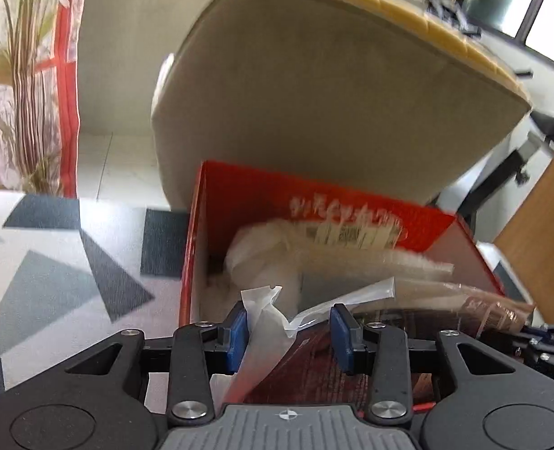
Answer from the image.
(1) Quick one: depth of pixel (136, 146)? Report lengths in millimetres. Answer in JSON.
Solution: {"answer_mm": 1467}
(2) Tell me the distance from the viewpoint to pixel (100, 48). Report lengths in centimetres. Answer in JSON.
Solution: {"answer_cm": 120.0}
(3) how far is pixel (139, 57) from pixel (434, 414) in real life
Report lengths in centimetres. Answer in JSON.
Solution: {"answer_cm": 160.7}
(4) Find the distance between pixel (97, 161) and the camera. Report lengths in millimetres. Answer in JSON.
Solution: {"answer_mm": 1305}
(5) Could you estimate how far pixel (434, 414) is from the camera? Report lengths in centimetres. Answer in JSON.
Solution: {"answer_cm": 5.4}
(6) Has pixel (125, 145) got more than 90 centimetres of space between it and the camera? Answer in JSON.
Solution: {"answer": true}
